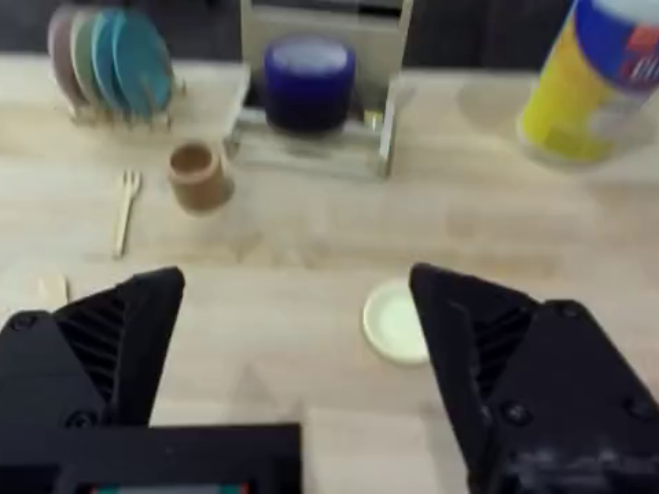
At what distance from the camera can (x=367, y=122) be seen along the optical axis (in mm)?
606

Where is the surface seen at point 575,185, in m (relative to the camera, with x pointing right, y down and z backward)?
(0.273, -0.068, -0.579)

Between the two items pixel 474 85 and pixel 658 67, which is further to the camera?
pixel 474 85

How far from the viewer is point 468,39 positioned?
189.0 cm

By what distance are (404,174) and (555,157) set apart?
16.8cm

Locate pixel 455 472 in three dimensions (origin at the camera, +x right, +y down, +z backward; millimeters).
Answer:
(101, 184, -419)

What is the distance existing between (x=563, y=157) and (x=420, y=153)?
15.3 centimetres

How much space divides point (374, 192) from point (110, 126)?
33.2 centimetres

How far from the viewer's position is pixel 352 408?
0.440m

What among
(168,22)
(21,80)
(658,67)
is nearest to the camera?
(658,67)

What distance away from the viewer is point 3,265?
492 millimetres

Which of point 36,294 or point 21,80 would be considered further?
point 21,80

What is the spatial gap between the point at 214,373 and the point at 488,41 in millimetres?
1867

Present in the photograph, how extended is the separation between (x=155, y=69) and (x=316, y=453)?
465 millimetres

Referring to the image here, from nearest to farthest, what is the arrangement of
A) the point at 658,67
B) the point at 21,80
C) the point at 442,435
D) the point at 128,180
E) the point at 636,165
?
1. the point at 442,435
2. the point at 658,67
3. the point at 128,180
4. the point at 636,165
5. the point at 21,80

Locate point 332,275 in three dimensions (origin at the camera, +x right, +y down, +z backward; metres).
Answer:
(0.003, 0.028, -0.505)

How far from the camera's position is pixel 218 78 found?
65.3 centimetres

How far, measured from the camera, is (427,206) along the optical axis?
1.819 feet

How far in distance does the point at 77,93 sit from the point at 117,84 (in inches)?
2.19

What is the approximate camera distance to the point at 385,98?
0.604 m

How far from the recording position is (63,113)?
0.608m

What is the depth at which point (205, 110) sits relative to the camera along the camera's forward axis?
620mm
